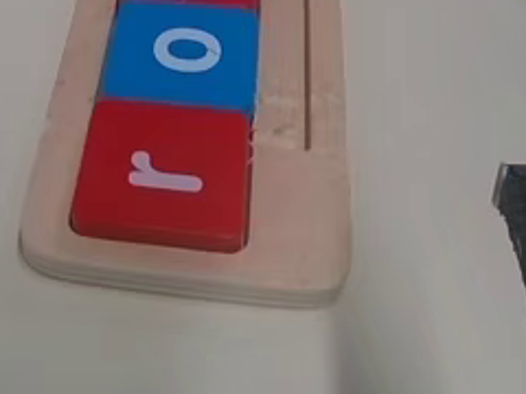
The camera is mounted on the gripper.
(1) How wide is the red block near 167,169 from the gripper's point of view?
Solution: Just about 1.2 in.
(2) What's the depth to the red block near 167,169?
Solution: Around 6.5 in.
